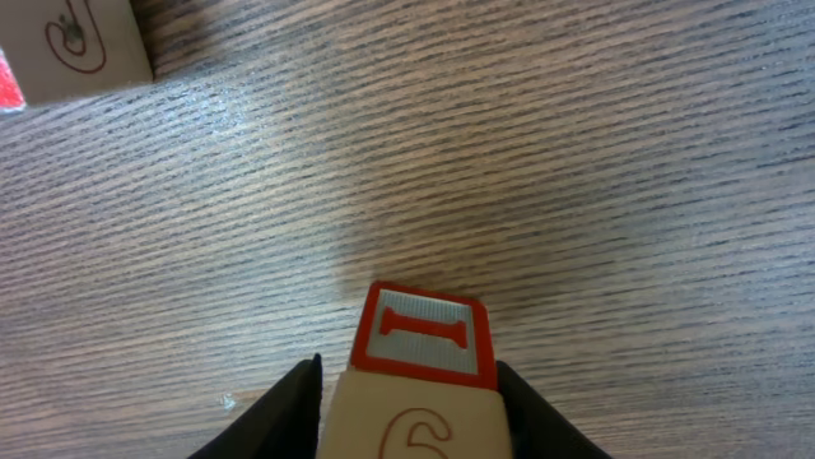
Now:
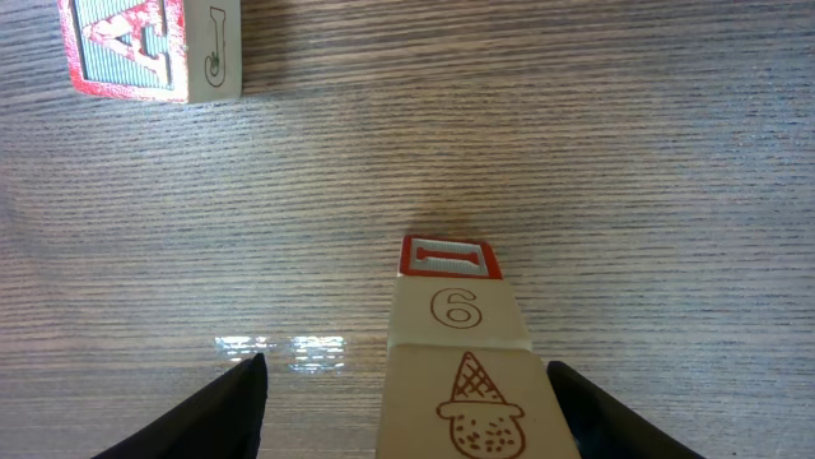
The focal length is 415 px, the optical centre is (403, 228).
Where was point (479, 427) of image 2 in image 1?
moved
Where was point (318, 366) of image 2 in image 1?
hidden
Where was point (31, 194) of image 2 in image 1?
out of view
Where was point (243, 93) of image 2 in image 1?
[157, 76]
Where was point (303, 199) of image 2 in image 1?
[280, 209]
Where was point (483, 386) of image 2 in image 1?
moved
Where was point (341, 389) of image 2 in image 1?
hidden
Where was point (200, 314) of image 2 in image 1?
[197, 370]
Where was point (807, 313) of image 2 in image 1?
out of view
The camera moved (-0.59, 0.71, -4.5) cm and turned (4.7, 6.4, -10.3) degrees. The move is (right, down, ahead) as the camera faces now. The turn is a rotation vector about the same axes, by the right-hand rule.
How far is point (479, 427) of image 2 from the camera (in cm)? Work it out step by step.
Match in image 1: it moved, so can't triangulate
Depth by eye: about 7.2 cm
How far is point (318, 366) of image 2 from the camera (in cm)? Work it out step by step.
Match in image 1: hidden, so can't triangulate
Depth by eye: about 16.6 cm
